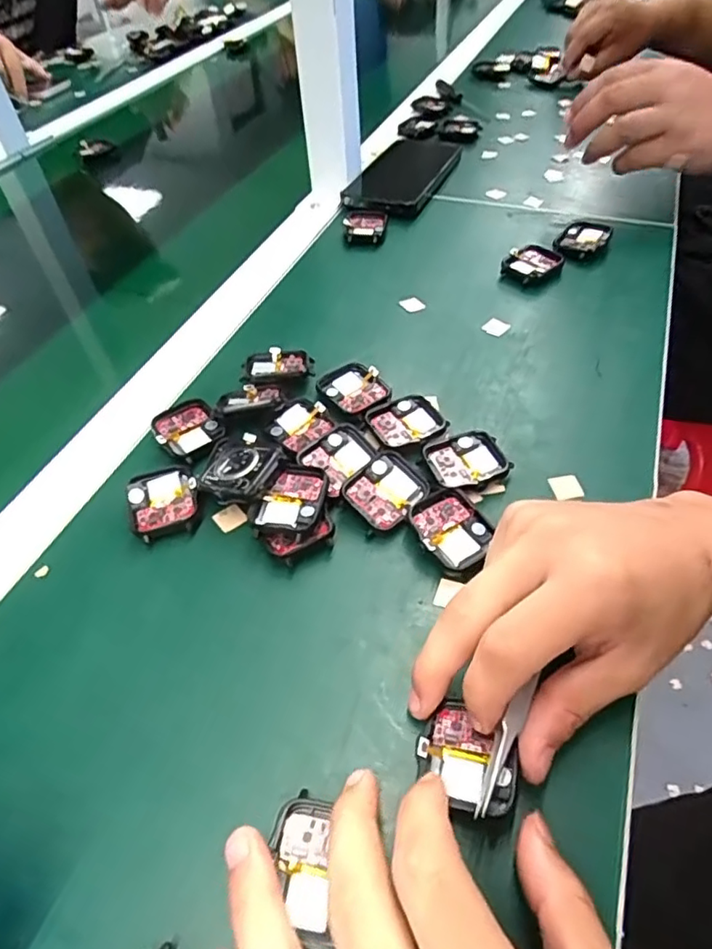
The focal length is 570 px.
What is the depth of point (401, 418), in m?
0.34
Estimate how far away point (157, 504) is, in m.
0.31
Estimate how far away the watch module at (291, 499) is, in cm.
30.5
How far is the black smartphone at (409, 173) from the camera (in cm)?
59.3
